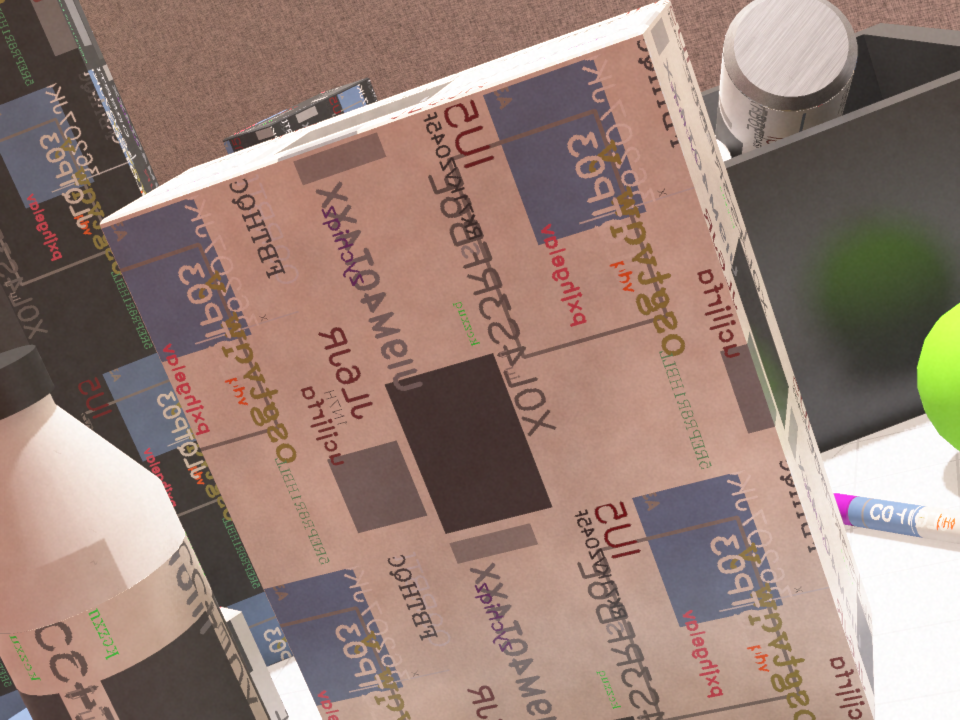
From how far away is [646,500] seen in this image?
1.316ft

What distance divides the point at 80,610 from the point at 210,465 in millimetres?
53

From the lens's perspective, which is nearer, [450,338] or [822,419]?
[450,338]

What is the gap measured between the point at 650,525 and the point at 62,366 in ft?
0.84

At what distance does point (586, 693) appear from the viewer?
426 millimetres

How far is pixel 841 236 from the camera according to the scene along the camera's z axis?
571 millimetres

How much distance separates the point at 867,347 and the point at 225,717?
0.942 feet

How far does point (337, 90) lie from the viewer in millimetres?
884

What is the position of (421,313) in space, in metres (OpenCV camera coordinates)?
(-0.015, -0.012, 0.397)

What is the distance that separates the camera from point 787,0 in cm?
60.8

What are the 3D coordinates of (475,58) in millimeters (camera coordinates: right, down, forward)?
(-12, -793, 3972)

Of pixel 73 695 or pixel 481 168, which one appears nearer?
pixel 481 168

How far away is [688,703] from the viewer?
16.53 inches

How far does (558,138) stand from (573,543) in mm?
111

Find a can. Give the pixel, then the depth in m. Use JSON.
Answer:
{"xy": [783, 71], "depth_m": 0.600}

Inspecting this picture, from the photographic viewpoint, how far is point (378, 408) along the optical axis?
0.41 m

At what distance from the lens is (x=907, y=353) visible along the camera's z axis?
0.58m

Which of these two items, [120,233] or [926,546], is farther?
[926,546]
